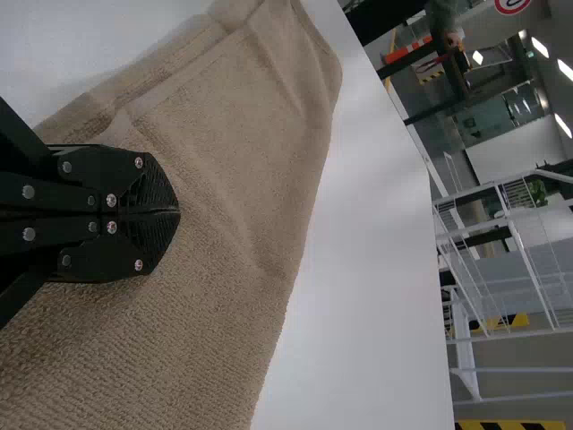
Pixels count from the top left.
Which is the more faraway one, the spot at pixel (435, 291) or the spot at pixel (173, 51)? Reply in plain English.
Of the two, the spot at pixel (435, 291) and the spot at pixel (173, 51), the farther is the spot at pixel (435, 291).
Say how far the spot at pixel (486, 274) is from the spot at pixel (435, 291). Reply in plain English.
The spot at pixel (435, 291) lies at a distance from the spot at pixel (486, 274) of about 7.0 ft.
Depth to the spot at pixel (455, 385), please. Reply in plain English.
The spot at pixel (455, 385) is at a depth of 6.5 ft.
